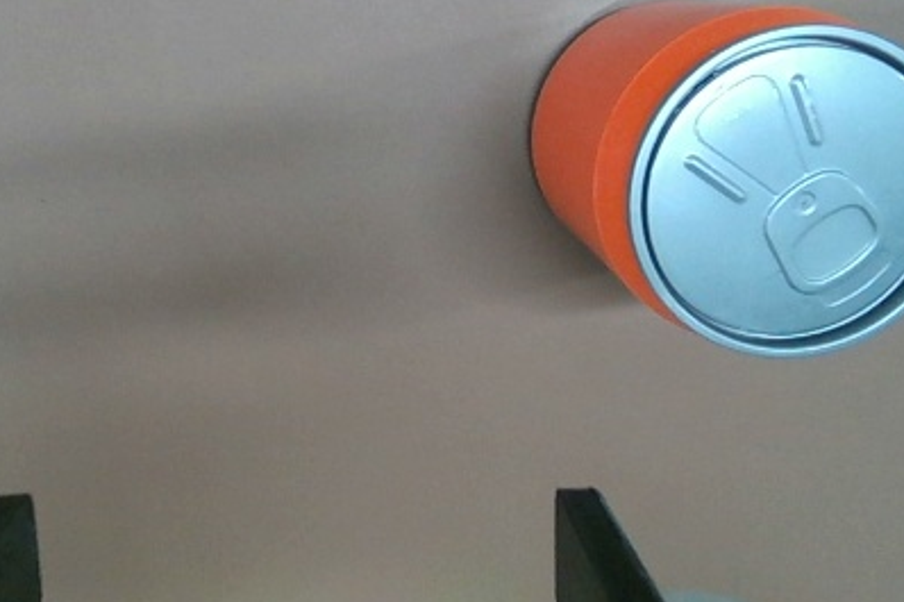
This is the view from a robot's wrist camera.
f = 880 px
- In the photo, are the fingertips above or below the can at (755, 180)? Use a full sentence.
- In the photo, the fingertips are below the can at (755, 180).
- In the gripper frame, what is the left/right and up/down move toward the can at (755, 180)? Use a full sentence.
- It's 205 millimeters to the right and 31 millimeters up in the gripper's frame.
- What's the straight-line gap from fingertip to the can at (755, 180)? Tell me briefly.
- Roughly 333 millimeters.
